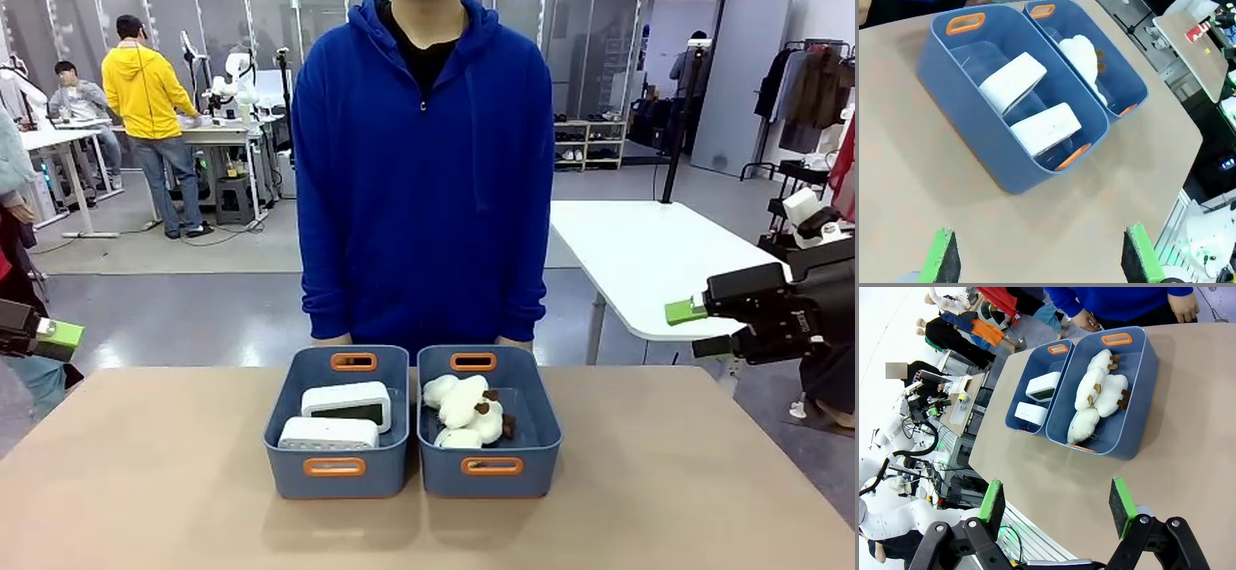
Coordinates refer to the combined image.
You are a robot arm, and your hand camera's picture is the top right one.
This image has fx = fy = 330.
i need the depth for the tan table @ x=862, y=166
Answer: 35.5 centimeters
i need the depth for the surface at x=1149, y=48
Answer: 330.2 centimeters
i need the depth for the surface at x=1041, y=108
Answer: 58.4 centimeters
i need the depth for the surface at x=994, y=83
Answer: 43.5 centimeters
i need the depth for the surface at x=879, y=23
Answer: 64.9 centimeters
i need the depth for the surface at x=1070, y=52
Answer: 59.7 centimeters
